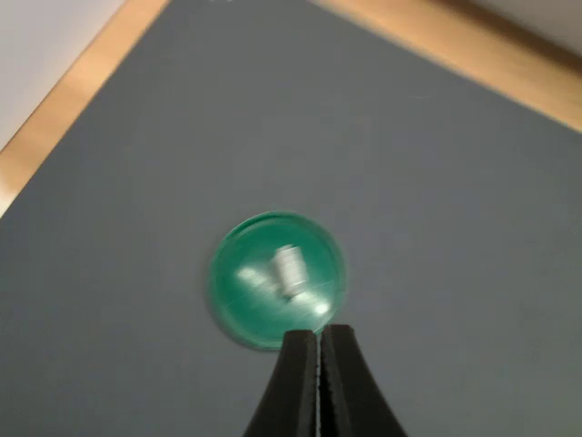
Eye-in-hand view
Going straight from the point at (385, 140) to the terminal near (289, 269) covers 5 inches.
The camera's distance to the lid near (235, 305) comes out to 14 inches.
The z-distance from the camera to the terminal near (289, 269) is 14 inches.
